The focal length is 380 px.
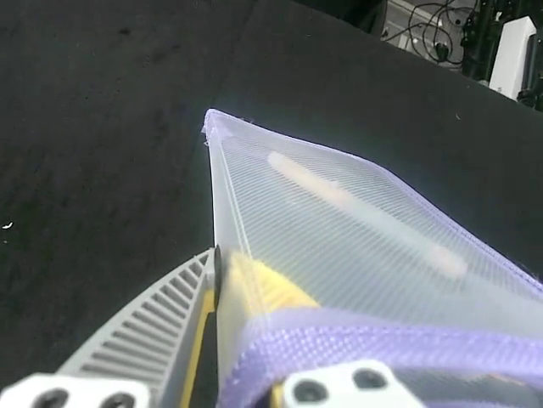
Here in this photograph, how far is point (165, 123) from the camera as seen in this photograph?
0.297 meters

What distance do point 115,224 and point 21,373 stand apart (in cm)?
11.2

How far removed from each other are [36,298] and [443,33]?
61.23 inches

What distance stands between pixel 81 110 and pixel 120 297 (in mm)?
141

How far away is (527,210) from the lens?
0.331 meters

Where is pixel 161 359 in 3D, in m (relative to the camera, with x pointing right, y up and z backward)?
(-0.022, -0.035, -0.085)

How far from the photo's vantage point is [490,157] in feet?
1.101

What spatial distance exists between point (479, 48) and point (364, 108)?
1255 millimetres

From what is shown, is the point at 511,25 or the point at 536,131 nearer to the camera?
the point at 536,131

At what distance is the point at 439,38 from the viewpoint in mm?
1403

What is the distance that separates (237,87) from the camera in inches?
12.27

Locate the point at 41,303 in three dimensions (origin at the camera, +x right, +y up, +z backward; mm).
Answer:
(-149, -70, -262)

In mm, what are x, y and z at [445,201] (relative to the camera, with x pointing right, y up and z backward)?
(151, -3, -320)

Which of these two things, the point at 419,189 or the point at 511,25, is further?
the point at 511,25

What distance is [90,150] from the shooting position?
28.5 cm

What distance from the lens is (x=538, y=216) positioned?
332 mm

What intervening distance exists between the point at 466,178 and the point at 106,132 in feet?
0.960

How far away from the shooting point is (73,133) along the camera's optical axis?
0.935ft

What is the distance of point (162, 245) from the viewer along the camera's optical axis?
0.920 ft

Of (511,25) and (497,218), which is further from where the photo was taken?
(511,25)

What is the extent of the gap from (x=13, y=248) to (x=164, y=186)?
10.8 centimetres
